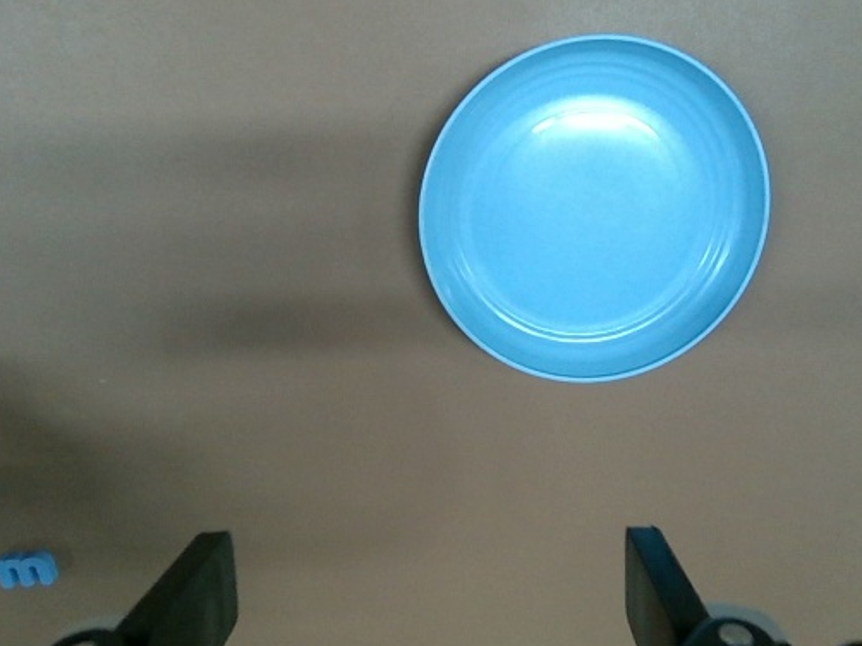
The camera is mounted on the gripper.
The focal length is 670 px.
Prompt: Test item: indicate whether the blue plate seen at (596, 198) is located left or right of the gripper.
Response: In the photo, the blue plate is found to the right of the gripper.

Prompt: Would the gripper still be short of the blue plate after advancing 0.095 m in the direction it points? Return a boolean.
Response: True

